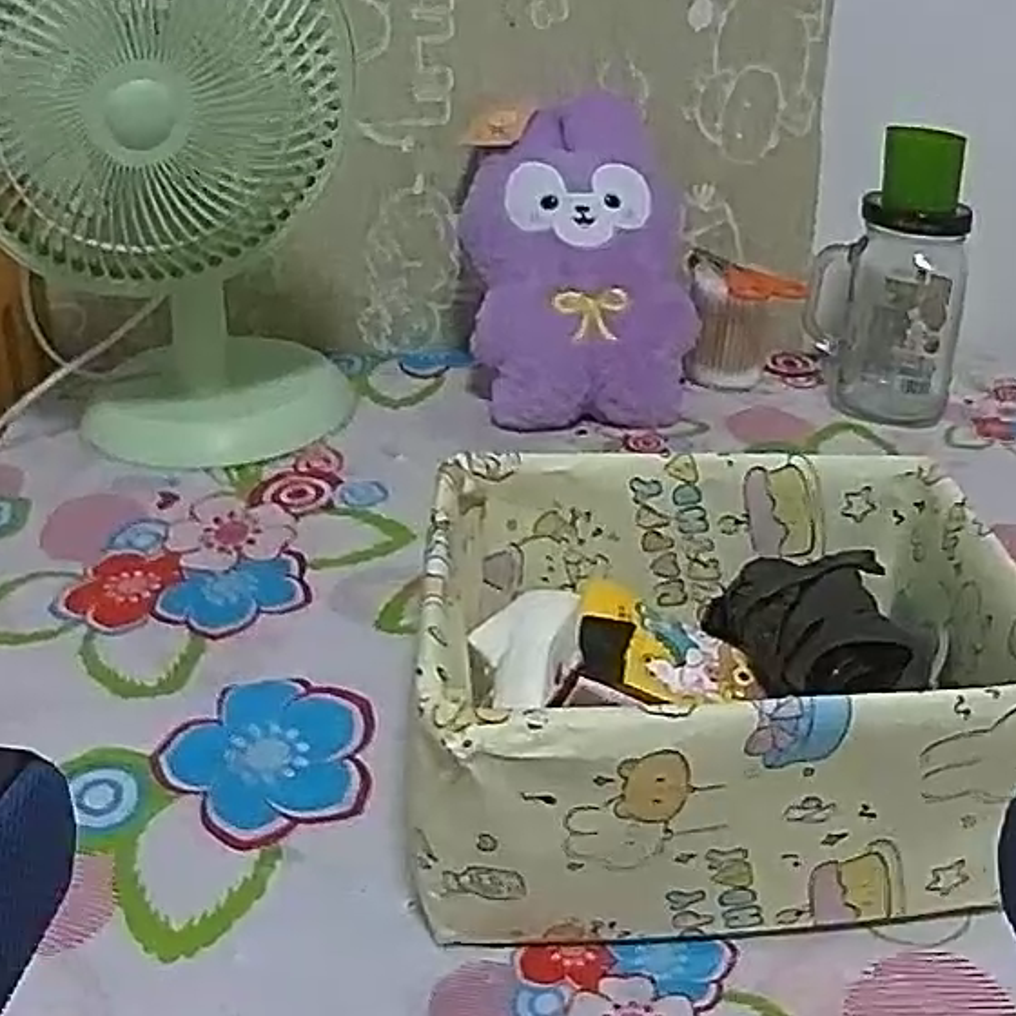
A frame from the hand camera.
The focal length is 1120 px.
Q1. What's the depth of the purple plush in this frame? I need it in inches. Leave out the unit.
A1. 26.2

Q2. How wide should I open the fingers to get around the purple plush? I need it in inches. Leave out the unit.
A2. 4.9

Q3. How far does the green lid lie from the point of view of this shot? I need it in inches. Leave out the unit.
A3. 24.9

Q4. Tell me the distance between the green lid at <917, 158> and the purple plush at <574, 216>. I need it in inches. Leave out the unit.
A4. 8.4

